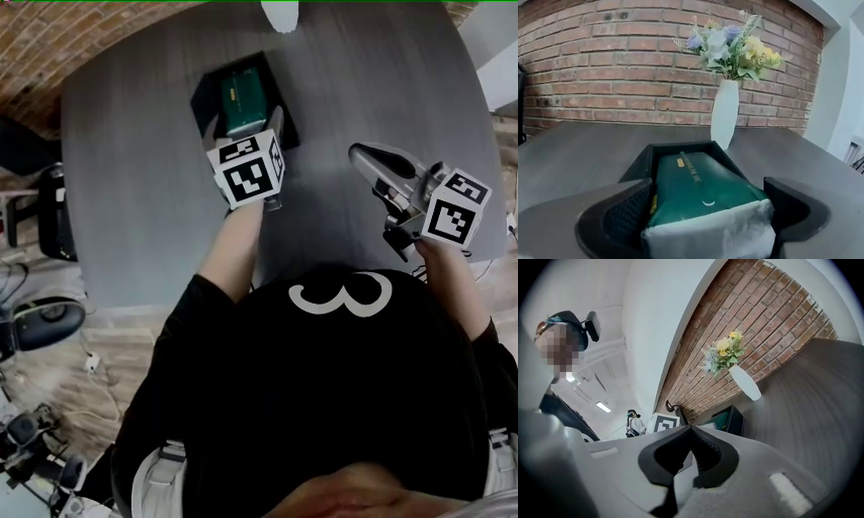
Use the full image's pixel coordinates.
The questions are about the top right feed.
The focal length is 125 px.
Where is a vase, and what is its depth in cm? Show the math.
Pixel: (723, 115)
Opposite edges: (712, 111), (737, 116)
Size in the image = √((737 − 712)² + (116 − 111)²) = 25 px
Physical size ≈ 7.4 cm
Depth = focal length × physical size ÷ size in the image = 125 × 7.4 ÷ 25 = 37.0 cm
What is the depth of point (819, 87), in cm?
60.4
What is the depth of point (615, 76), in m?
0.406
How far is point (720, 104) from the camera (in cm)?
33.9
